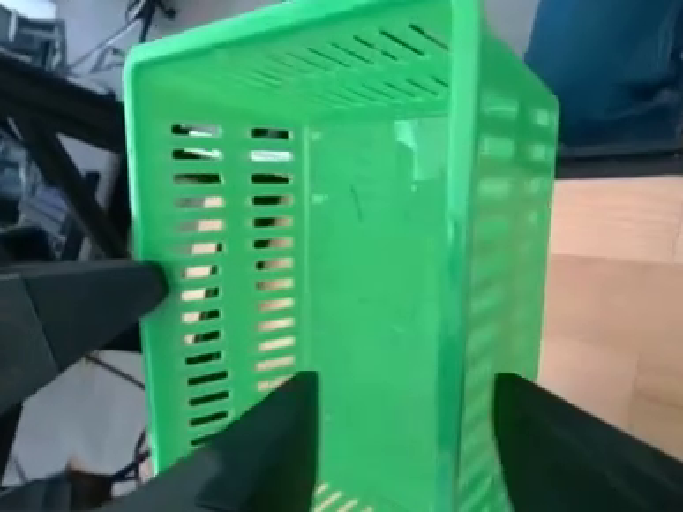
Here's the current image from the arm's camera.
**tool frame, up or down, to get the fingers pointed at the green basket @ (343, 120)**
Up

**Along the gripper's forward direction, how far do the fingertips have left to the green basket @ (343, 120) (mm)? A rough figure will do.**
~102 millimeters

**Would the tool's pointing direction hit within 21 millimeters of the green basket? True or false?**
False

